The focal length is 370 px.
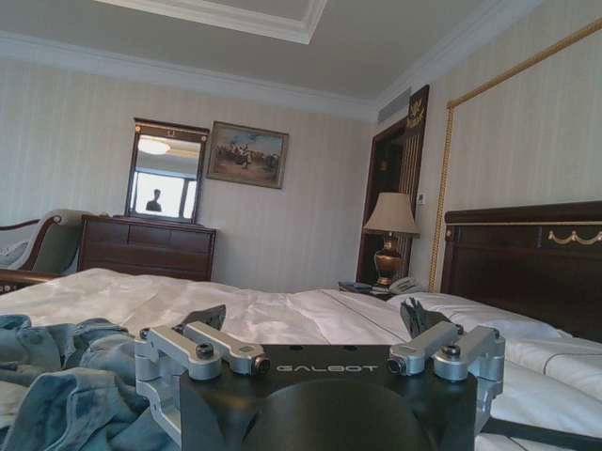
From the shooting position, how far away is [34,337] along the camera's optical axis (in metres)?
0.666

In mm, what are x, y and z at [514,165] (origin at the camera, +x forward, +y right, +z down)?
(1942, 1158, -327)

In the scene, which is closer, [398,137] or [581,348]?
[581,348]

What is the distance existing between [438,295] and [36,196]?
3.727 meters

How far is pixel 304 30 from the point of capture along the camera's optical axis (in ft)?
9.867

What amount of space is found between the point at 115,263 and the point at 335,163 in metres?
2.431

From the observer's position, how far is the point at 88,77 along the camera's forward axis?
364.7 centimetres

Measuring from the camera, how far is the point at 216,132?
3.856 m

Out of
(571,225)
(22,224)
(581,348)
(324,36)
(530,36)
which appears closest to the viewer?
(581,348)

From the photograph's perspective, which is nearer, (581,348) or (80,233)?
(581,348)

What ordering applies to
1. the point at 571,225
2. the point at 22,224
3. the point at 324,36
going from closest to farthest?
the point at 571,225 < the point at 324,36 < the point at 22,224

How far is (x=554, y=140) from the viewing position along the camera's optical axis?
1712 millimetres

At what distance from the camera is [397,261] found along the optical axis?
9.083 feet

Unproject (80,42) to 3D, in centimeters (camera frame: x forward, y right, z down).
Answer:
(348.0, -206.1, -176.2)

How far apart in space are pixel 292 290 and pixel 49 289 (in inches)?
112.94

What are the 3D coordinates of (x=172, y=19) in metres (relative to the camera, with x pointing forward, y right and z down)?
(2.921, -0.991, -1.665)

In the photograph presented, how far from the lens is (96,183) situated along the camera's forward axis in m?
3.661

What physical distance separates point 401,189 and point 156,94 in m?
2.624

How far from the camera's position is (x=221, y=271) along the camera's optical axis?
152.84 inches

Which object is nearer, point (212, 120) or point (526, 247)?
point (526, 247)

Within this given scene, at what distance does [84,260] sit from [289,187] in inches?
82.02

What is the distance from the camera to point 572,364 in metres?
1.007

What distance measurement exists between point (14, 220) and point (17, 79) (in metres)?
1.367
